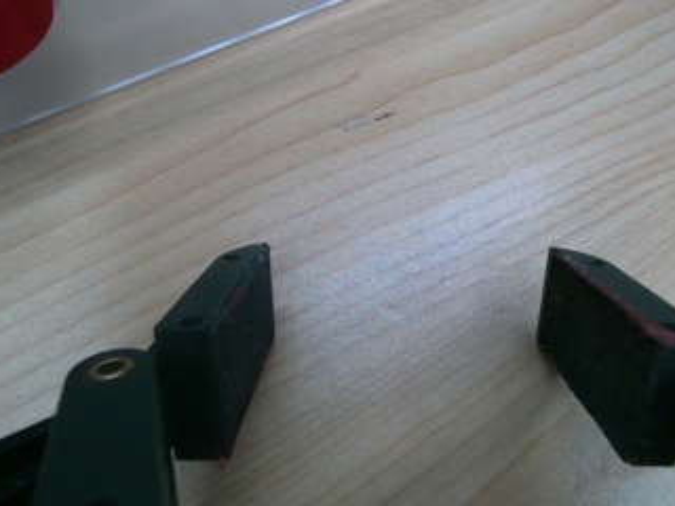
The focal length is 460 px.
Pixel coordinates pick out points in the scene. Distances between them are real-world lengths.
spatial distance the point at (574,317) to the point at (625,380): 2.2 centimetres.
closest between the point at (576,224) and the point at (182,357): The point at (182,357).
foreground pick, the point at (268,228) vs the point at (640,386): The point at (640,386).
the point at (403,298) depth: 15.5 centimetres.
